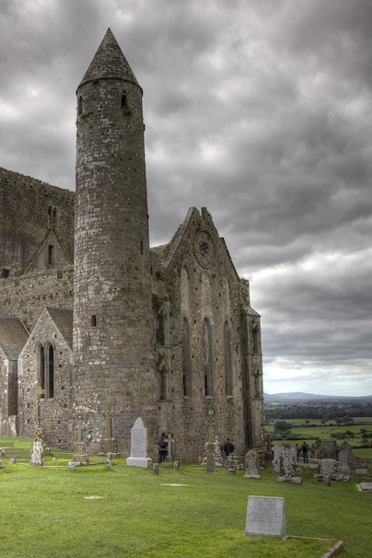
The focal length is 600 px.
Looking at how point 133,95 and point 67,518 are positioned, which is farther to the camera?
point 133,95

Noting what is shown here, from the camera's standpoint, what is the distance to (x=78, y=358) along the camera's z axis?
89.1 feet

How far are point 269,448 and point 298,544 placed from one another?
96.8 feet

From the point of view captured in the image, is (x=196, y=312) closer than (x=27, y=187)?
Yes

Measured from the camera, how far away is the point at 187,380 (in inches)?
1376

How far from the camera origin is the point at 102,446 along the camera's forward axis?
1008 inches

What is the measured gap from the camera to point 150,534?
11150 millimetres

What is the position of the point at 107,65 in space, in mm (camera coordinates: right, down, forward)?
(-3847, -10369, 29692)

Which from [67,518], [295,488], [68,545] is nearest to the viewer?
[68,545]

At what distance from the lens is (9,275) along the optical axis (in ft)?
134

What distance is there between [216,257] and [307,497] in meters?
23.4

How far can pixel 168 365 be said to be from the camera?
31707 millimetres

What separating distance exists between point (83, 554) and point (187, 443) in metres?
24.7

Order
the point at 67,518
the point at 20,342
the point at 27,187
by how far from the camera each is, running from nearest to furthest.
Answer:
the point at 67,518
the point at 20,342
the point at 27,187

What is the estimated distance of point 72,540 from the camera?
10.5 meters

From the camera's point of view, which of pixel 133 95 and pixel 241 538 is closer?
pixel 241 538

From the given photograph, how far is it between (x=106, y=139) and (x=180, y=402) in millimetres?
14986

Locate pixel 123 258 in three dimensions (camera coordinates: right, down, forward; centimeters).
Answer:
(-286, -95, 2761)

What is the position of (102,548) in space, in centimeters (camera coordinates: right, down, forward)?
(-143, 464, 1009)

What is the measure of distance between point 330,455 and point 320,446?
42.5 inches

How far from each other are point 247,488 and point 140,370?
9168mm

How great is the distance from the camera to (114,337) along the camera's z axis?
2671cm

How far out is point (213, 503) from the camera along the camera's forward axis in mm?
14832
